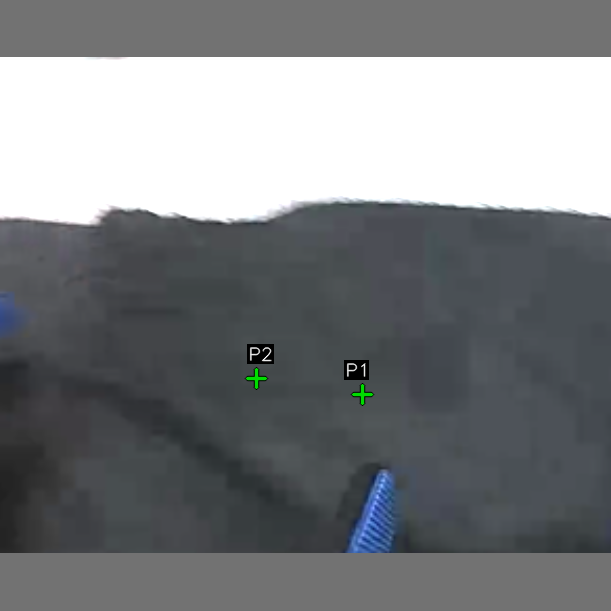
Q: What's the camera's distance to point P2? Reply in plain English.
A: I'd say 7.9 inches.
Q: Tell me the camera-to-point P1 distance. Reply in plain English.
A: Approximately 7.2 inches.
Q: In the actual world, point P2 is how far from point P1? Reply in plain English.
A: It's about 1.5 inches.
